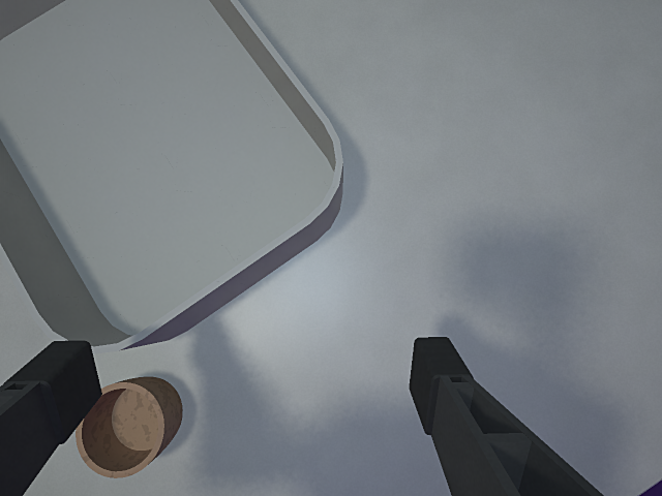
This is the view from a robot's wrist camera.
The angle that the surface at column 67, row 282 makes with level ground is 90°.
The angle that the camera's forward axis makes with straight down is 9°.
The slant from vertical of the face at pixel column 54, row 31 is 90°.
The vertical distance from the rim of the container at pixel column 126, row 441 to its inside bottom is 1.7 centimetres.
